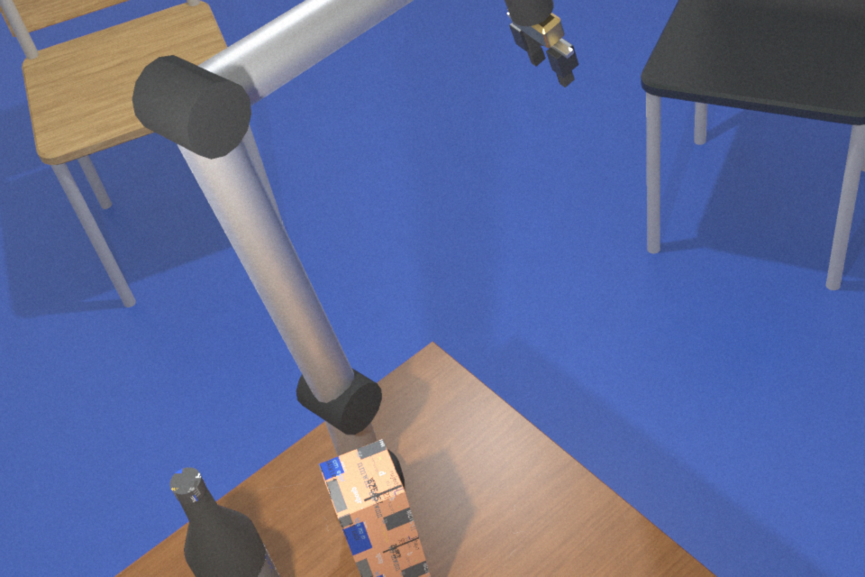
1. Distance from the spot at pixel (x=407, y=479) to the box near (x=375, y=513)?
About 27.3 centimeters.
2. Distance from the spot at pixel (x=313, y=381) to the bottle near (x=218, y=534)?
About 18.6 centimeters.
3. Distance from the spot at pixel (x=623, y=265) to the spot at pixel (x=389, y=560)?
About 135.6 centimeters.
